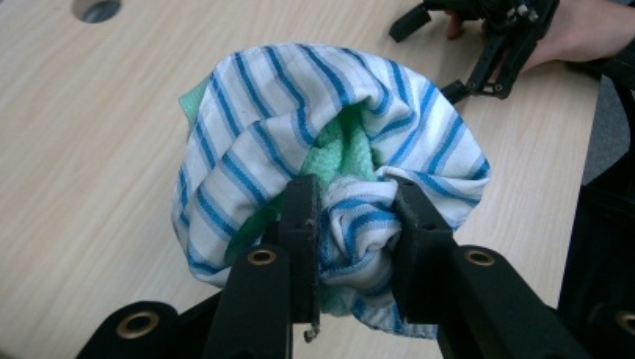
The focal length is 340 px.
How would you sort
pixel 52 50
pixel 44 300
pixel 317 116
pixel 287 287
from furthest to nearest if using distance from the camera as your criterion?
pixel 52 50
pixel 44 300
pixel 317 116
pixel 287 287

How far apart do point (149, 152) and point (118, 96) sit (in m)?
0.069

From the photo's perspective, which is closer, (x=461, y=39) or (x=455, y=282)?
(x=455, y=282)

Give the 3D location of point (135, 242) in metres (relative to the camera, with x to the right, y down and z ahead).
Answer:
(-0.149, 0.051, 0.278)

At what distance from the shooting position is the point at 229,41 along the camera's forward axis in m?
0.350

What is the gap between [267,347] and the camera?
4.9 cm

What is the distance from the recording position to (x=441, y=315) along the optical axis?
76 millimetres

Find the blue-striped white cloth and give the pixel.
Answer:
(259, 124)

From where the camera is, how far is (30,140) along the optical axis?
303 mm

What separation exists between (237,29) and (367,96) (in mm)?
308

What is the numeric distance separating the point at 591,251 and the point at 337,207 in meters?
0.430

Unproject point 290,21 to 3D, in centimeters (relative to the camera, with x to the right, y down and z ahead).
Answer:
(-2.8, -16.9, 36.3)

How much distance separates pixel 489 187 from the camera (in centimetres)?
31.1

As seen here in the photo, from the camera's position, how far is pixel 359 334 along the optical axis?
264 millimetres

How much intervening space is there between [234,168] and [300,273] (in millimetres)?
38

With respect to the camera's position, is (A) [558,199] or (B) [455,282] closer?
(B) [455,282]

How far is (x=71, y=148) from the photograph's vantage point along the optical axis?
0.991ft

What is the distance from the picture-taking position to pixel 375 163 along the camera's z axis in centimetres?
11.7
